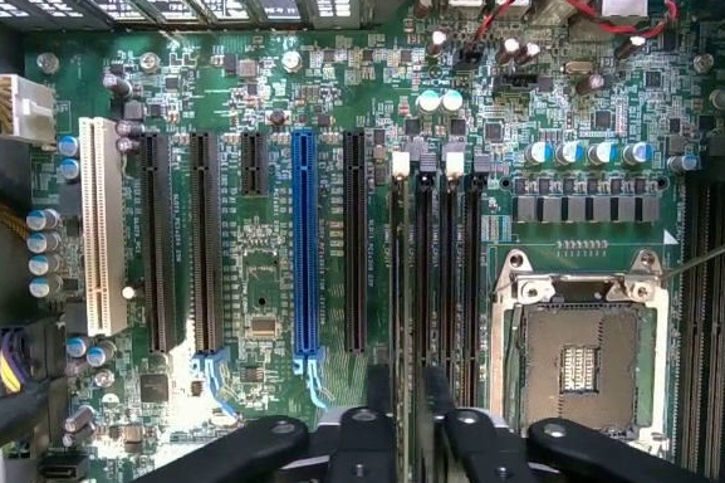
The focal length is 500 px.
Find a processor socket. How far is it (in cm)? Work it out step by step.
Location: (581, 357)
Endpoints: (489, 351), (666, 351)
Span in pixels = 666 - 489 = 177 px
True span ~ 7.8 cm
Distance from the camera = focal length * true span / span in pixels = 500 * 7.8 / 177 = 22.0 cm
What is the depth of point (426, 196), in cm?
20.4
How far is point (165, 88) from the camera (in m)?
0.204
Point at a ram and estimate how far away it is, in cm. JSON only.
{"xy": [400, 299], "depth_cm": 20.9}
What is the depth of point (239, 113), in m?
0.206
